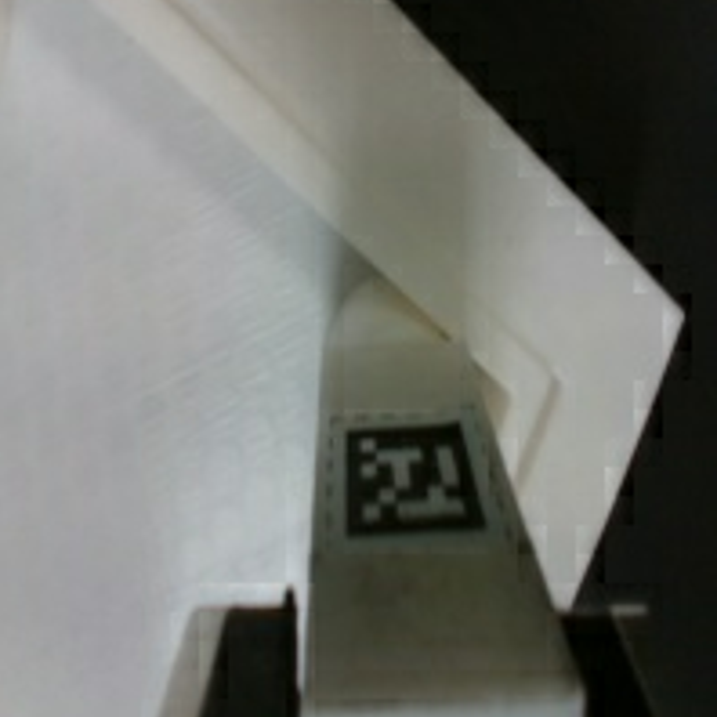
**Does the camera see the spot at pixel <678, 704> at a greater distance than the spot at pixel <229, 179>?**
Yes.

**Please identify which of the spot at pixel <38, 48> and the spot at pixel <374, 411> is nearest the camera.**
The spot at pixel <374, 411>.

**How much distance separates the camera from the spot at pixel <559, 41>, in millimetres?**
136 millimetres.

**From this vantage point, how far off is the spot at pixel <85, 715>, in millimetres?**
163 millimetres.

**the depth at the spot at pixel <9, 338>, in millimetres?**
143 millimetres.

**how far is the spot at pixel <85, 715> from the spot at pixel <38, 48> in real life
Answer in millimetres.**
101 millimetres.

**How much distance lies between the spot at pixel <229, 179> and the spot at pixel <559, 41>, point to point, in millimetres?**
81 millimetres.

